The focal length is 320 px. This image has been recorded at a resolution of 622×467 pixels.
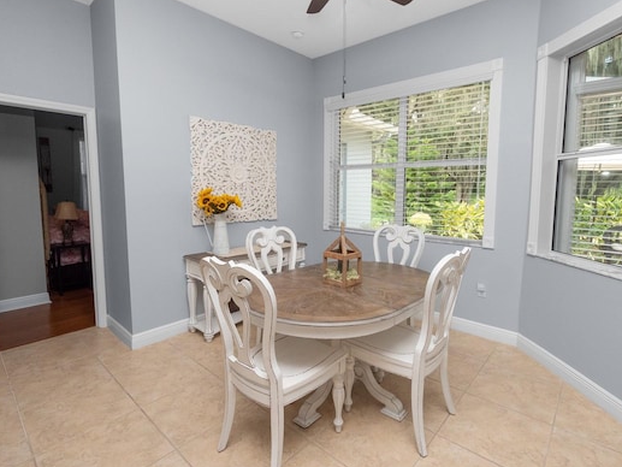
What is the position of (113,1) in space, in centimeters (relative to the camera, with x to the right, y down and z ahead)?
(-150, -179, 250)

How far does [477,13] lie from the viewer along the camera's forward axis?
2587mm

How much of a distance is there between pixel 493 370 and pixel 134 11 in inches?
156

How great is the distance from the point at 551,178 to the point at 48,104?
413cm

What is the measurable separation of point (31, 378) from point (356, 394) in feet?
7.55

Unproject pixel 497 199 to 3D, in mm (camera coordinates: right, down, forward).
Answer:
(1632, -301, 2634)

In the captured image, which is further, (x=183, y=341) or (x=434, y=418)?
(x=183, y=341)

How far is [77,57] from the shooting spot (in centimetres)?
288

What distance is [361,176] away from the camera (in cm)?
371

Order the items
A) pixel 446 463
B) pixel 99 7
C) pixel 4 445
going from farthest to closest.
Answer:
pixel 99 7 > pixel 4 445 > pixel 446 463

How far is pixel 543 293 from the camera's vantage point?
7.73 feet

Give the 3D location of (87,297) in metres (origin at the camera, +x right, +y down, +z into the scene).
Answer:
(-2.74, 0.78, 4.20)

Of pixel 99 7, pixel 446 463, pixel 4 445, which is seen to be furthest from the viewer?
pixel 99 7

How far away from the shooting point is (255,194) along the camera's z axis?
138 inches

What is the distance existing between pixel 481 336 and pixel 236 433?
2.23m

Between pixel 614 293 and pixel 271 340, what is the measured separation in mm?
2033

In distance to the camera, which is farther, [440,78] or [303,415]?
[440,78]

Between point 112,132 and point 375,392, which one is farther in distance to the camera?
point 112,132

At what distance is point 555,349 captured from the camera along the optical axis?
2265mm

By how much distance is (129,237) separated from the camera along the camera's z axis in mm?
2751

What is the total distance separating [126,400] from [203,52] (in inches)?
113

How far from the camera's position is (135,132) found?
2.67 metres

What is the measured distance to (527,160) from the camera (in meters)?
2.42
